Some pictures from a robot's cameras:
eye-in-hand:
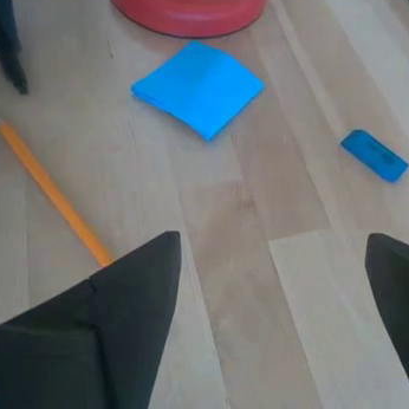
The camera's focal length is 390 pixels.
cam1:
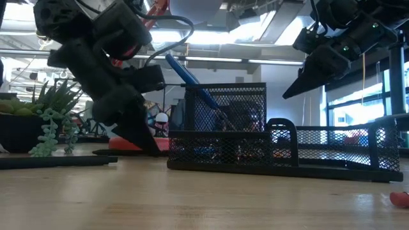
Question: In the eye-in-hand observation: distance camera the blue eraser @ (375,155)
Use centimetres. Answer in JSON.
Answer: {"value_cm": 28.9}

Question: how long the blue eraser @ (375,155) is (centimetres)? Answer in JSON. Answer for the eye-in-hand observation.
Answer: {"value_cm": 4.9}

